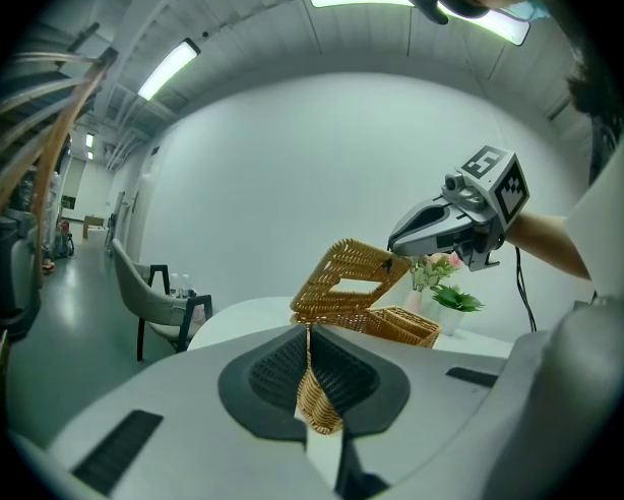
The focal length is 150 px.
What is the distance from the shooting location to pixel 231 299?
811mm

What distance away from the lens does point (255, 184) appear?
0.819m

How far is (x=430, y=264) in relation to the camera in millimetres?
431

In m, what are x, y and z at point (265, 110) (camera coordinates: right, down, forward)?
(-0.332, -1.023, 0.866)

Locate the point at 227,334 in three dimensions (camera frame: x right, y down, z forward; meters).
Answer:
(-0.156, 0.158, 0.242)

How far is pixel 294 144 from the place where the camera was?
30.42 inches

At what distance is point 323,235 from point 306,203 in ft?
0.590

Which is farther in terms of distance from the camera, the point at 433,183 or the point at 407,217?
the point at 433,183

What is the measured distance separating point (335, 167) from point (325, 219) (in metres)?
0.272

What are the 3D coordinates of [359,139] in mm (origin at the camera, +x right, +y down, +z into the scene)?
(246, -569, 678)

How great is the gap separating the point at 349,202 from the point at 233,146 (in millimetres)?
931

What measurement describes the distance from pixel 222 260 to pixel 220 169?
654mm

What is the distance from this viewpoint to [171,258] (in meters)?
1.015

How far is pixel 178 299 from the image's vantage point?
1.486 ft

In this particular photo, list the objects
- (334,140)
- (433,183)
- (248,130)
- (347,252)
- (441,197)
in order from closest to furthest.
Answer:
(347,252)
(441,197)
(433,183)
(334,140)
(248,130)

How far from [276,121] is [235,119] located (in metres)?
0.463

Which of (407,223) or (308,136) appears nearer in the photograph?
(407,223)

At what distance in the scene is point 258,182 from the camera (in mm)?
815

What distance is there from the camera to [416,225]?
0.636 feet

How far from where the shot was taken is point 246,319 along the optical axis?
31.2 centimetres

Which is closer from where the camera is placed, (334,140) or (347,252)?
(347,252)

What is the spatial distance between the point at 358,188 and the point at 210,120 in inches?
62.17

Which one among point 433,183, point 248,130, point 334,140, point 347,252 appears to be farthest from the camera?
point 248,130
